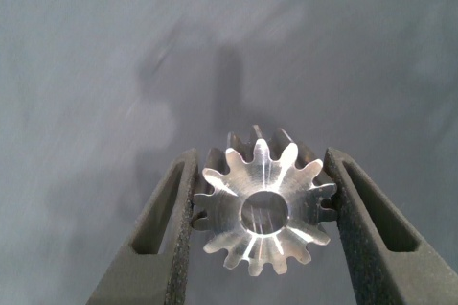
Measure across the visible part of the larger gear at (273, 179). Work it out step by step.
True size ≈ 4.4 cm
Endpoints: (248, 261), (287, 135)
Size in pixels = √((287 − 248)² + (261 − 135)²) = 132 px
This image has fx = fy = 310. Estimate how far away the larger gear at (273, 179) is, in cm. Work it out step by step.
Depth = focal length × true size ÷ size in pixels = 310 × 4.4 ÷ 132 = 10.3 cm
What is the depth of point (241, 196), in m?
0.10
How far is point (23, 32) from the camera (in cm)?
17.4
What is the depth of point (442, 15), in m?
0.19
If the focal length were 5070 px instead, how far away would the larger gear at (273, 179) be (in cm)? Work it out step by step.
Depth = focal length × true size ÷ size in pixels = 5070 × 4.4 ÷ 132 = 169.0 cm
